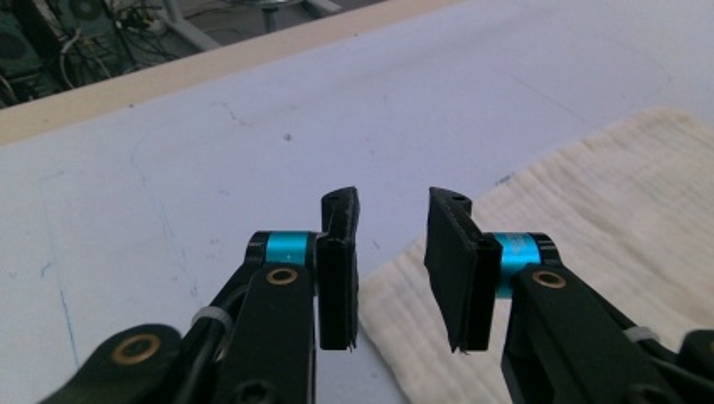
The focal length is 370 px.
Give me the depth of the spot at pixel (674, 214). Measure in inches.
Approximately 8.6in.
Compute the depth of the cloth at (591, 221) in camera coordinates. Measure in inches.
Approximately 8.4in.
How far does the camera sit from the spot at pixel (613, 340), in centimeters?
Approximately 5.6cm.
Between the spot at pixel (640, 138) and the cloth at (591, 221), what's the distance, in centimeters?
Approximately 10.1cm.
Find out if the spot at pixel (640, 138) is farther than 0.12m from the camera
Yes.
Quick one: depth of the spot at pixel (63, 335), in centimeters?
Approximately 16.4cm.
